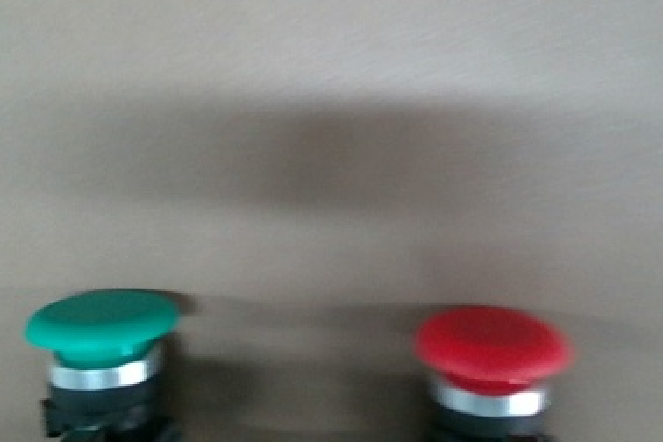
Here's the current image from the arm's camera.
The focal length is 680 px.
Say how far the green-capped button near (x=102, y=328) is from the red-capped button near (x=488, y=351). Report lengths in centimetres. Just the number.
10
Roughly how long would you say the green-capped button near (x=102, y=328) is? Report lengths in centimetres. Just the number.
4
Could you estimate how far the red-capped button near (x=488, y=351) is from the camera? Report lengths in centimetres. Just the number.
17
